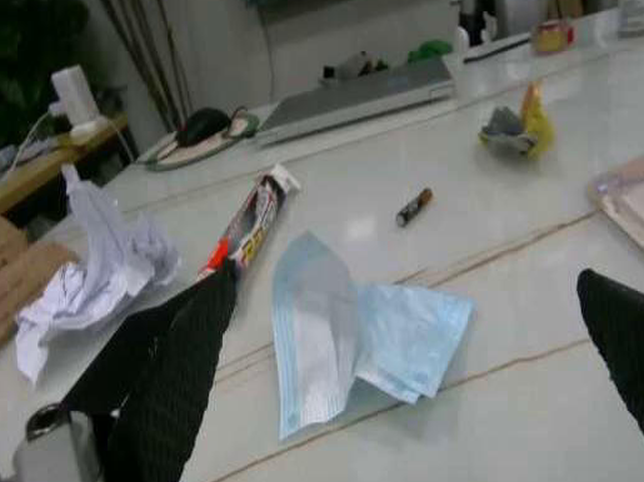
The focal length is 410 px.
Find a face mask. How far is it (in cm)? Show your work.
Location: (390, 336)
Endpoints: (274, 326), (434, 394)
Apparent size = √((434 - 274)² + (394 - 326)²) = 174 px
True size ≈ 10.6 cm
Depth = focal length × true size / apparent size = 410 × 10.6 / 174 = 25.0 cm
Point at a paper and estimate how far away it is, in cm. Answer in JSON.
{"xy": [130, 257], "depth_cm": 35.2}
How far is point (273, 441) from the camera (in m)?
0.22
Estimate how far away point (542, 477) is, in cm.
17.5
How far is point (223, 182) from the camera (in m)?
0.55
